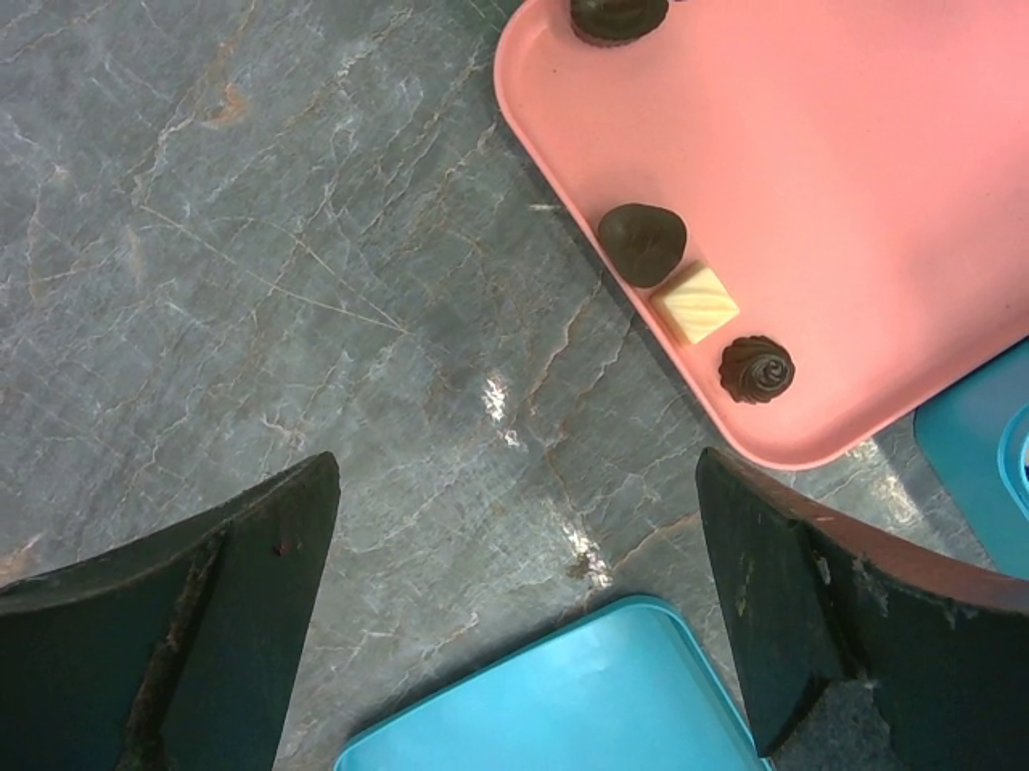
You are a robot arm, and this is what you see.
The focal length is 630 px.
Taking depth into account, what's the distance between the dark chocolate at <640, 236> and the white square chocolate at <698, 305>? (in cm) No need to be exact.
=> around 4 centimeters
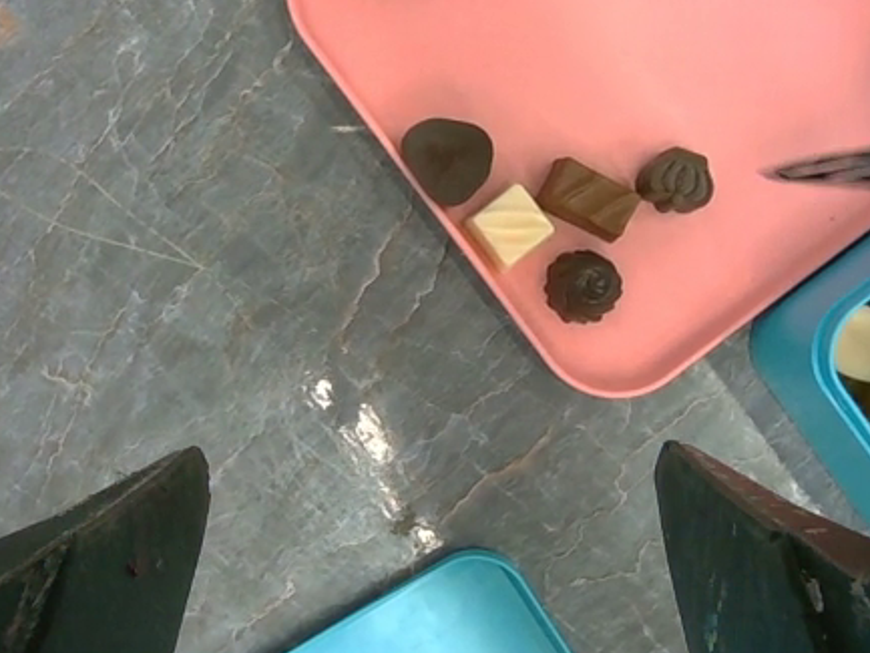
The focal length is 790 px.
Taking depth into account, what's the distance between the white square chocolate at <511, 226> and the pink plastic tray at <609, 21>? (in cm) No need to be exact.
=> around 9 centimeters
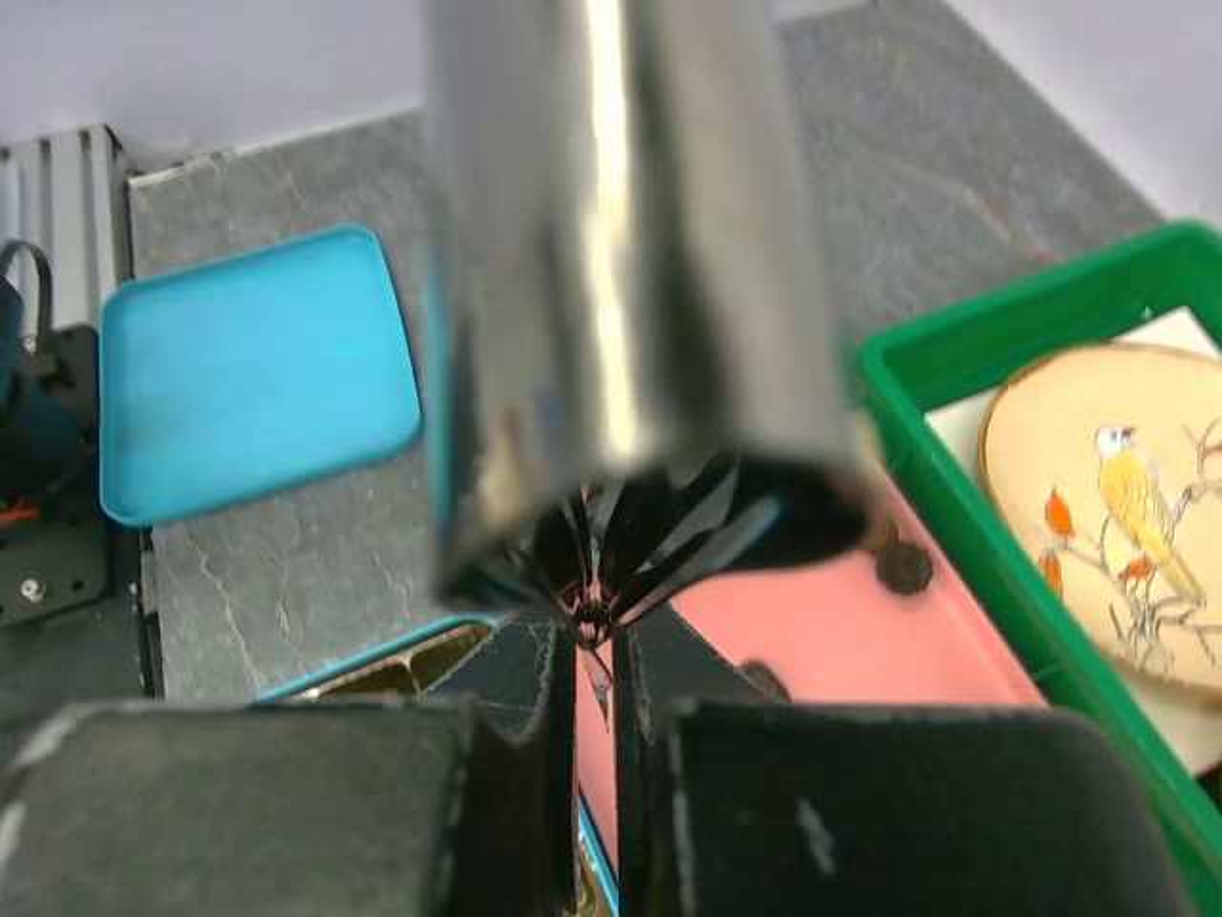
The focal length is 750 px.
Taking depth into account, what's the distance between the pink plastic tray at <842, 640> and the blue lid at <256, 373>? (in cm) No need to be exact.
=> around 38 centimeters
